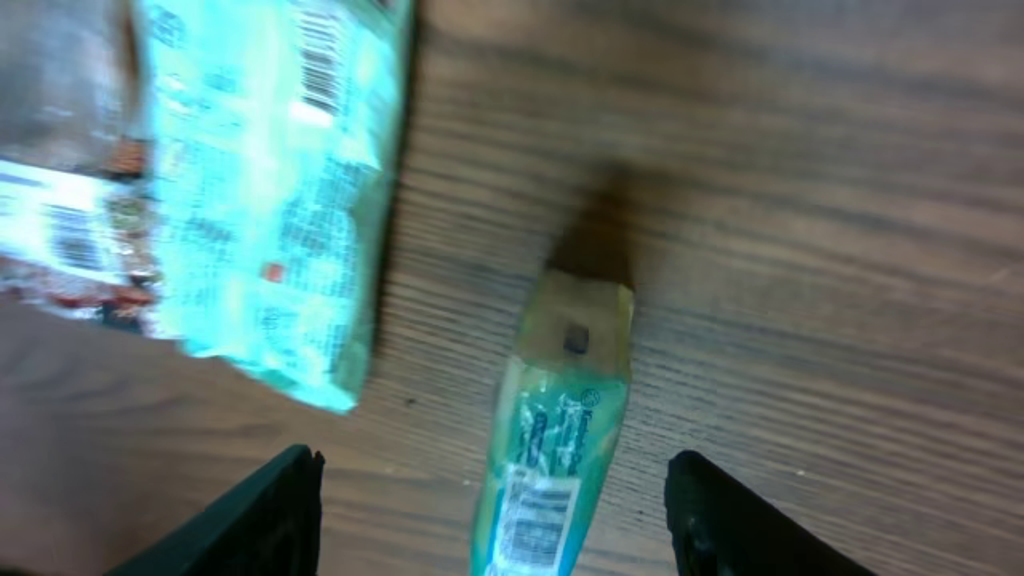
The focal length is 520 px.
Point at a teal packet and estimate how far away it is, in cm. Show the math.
Position in the image: (564, 392)
Edges: (495, 419), (615, 445)
Size in the image = √((615 - 495)² + (445 - 419)²) = 123 px
Physical size ≈ 2.7 cm
Depth = focal length · physical size / size in the image = 520 · 2.7 / 123 = 11.4 cm
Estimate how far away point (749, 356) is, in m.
0.144
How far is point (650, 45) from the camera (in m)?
0.122
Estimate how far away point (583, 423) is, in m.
0.107
